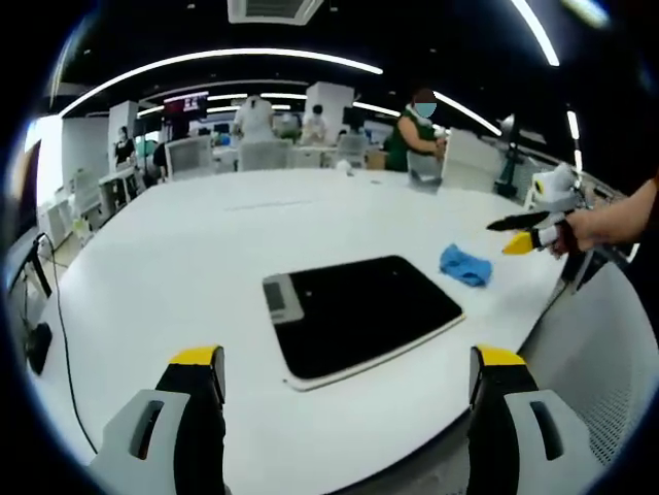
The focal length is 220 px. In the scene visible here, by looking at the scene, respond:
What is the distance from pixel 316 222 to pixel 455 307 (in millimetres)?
333

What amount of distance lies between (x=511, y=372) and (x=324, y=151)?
313.2 centimetres

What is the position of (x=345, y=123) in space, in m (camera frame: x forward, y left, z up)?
(3.803, -0.083, 2.570)

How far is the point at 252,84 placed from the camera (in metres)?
4.08

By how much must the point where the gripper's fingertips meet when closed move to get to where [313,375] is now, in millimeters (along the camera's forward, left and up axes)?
(46, 22, -57)

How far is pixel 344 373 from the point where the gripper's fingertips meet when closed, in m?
0.08

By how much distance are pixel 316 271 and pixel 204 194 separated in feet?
1.96

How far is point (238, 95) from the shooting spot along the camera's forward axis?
13.620 ft

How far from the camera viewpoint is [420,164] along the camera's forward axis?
1.47 metres

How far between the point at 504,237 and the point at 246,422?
0.75 metres

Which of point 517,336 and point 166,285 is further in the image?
point 166,285

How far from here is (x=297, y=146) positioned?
2.96m

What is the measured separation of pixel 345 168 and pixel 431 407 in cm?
112.4

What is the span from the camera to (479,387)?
68mm

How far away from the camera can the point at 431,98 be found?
4.635ft

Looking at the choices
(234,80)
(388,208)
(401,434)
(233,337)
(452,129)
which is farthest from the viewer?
(234,80)

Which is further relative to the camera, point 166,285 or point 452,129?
point 452,129

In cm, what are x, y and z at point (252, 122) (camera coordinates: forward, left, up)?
(196.7, 97.7, 144.6)

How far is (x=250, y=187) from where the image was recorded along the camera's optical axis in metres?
0.72

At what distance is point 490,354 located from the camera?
3.25 inches

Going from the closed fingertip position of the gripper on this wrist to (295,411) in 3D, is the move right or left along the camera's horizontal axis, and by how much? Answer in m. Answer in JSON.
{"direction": "left", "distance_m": 0.035}

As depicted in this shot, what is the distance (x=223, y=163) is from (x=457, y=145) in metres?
2.57

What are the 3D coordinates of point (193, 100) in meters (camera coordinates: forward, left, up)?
(1.745, 1.843, 1.897)

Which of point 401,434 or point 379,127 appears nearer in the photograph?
point 401,434

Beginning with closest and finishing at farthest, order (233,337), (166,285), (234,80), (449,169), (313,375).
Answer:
(313,375) → (233,337) → (166,285) → (449,169) → (234,80)

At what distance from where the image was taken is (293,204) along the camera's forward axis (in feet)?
1.88

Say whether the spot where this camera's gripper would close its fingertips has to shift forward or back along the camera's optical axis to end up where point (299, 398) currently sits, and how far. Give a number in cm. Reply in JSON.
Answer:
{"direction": "forward", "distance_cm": 2.9}
